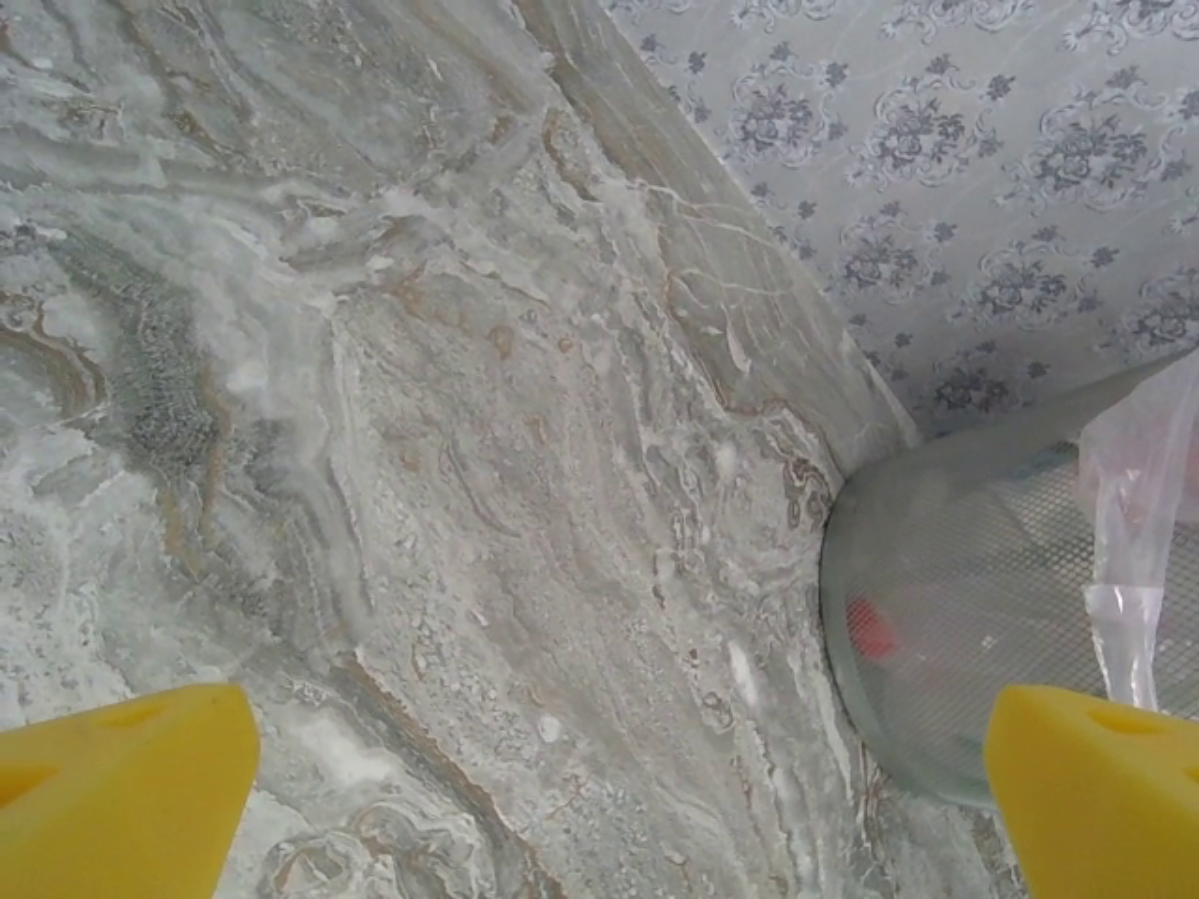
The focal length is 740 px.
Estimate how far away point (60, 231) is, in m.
0.239
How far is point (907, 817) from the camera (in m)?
0.413
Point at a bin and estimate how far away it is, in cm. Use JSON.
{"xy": [960, 542], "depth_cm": 36.1}
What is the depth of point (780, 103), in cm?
44.7
